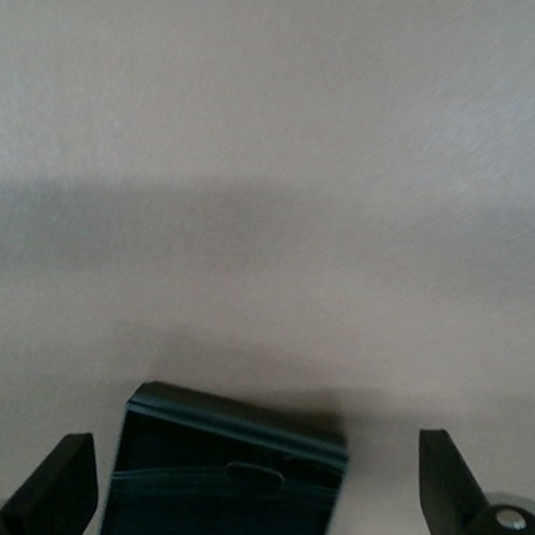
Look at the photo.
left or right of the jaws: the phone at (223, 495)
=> left
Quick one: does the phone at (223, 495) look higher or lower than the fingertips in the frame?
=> lower
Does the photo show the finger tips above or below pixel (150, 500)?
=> above
